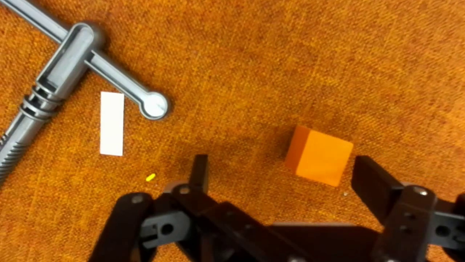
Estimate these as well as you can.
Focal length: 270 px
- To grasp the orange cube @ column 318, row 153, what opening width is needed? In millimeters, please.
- 32 millimeters
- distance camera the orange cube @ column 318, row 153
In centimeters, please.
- 14 centimeters
